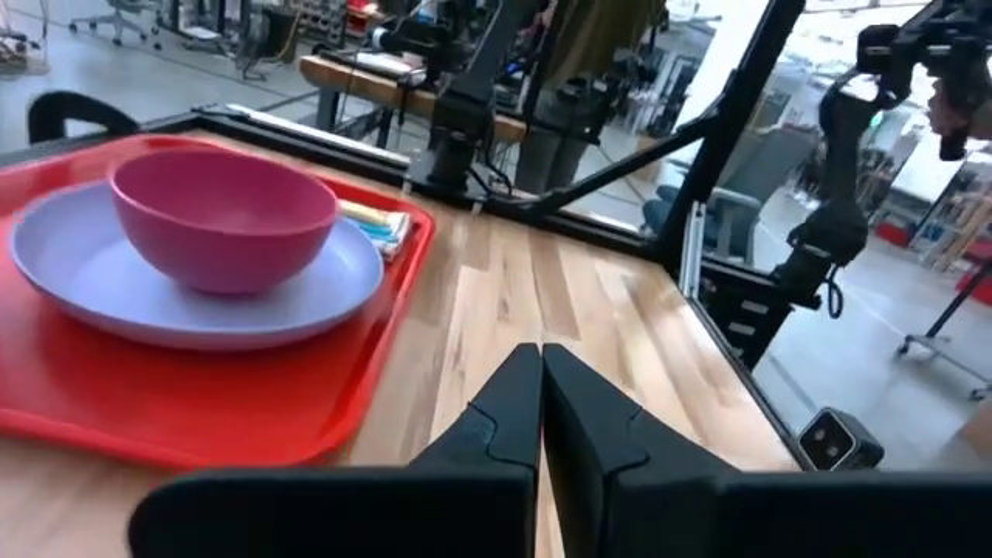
The gap between the jaw tips and the bowl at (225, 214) is about 398 millimetres.
